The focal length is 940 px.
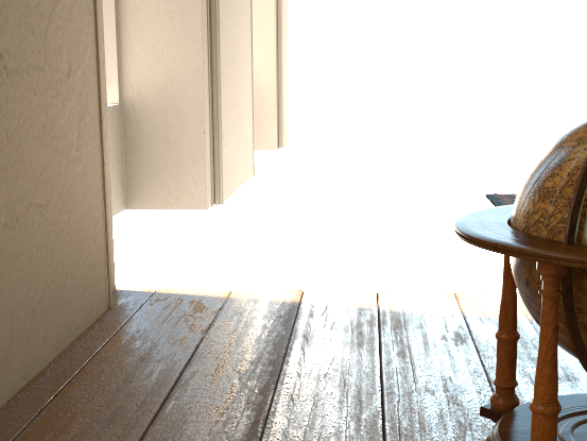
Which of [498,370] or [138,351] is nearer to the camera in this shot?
[498,370]

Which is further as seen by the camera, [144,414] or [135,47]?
[135,47]

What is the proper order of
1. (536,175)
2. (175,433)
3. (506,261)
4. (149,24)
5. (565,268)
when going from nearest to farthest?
(565,268)
(536,175)
(506,261)
(175,433)
(149,24)

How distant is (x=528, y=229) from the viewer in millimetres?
2960

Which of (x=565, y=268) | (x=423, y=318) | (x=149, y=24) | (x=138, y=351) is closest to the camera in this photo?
(x=565, y=268)

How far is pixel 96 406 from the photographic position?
13.9 feet

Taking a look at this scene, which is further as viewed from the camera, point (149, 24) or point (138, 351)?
point (149, 24)

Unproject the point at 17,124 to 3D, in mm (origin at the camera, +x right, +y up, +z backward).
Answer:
(-1299, 447, -4482)

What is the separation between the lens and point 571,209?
9.00 feet

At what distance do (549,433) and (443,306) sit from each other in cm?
326

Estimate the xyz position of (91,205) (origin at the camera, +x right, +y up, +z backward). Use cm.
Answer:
(-121, 9, -568)

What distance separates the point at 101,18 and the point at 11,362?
8.87 ft

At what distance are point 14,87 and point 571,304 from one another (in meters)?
2.83

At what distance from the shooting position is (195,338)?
533 cm

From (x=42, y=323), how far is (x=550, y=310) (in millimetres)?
2922

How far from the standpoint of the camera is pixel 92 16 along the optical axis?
5719 millimetres

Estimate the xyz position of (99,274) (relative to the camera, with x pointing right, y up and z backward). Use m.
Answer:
(-1.20, -0.34, -5.83)

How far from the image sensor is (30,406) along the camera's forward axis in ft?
13.9

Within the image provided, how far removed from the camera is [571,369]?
186 inches

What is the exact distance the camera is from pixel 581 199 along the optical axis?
109 inches

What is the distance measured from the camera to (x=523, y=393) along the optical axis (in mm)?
4362

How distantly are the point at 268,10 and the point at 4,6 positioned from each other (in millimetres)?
13700

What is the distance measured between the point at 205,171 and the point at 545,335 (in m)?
7.76
